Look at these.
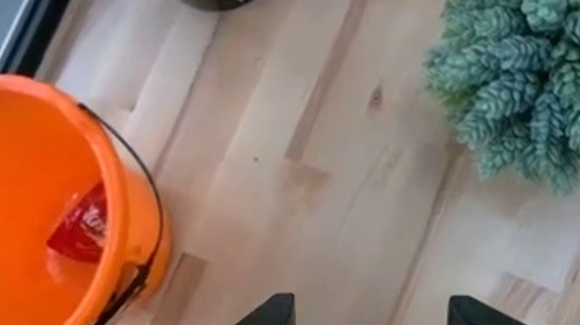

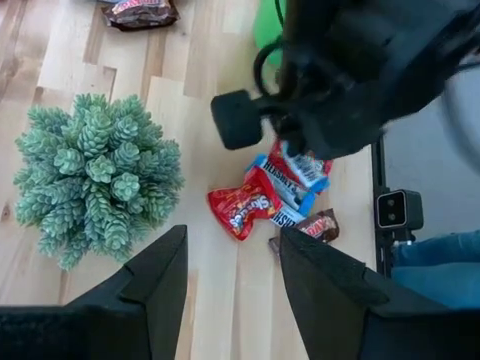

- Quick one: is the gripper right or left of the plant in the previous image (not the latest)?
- Left
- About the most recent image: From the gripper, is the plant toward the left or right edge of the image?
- Left
